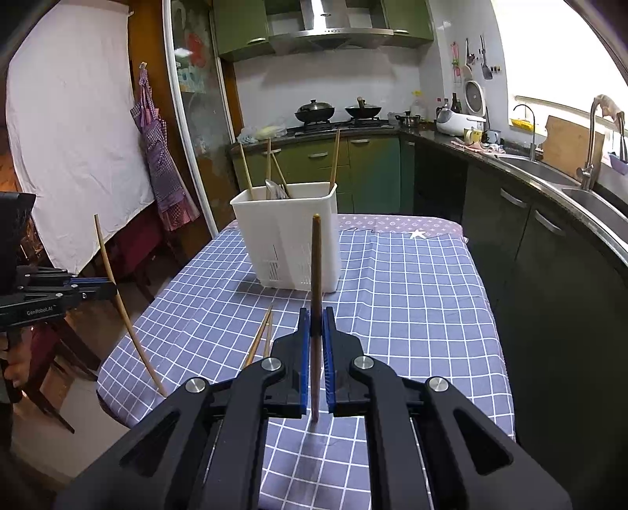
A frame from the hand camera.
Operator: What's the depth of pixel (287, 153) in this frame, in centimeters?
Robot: Estimated at 165.2 centimeters.
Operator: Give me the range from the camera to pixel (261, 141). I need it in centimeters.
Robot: It's roughly 173.0 centimeters from the lens.
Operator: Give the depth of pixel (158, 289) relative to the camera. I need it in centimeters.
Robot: I'd say 165.7 centimeters.
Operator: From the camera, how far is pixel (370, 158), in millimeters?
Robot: Around 1668 millimeters.
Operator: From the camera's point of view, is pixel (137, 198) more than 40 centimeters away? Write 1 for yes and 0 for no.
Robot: 1
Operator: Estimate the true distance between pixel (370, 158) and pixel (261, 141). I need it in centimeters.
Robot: About 86.0 centimeters, straight-line.
